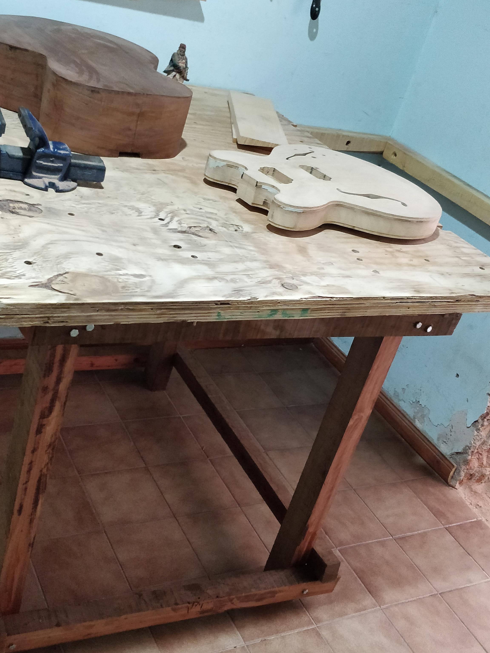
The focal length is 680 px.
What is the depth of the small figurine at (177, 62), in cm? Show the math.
Endpoints: (180, 43), (180, 82)
True size ≈ 12.2 cm
Size in the image = 82 − 43 = 39 px
Distance from the camera = focal length × true size ÷ size in the image = 680 × 12.2 ÷ 39 = 212.7 cm
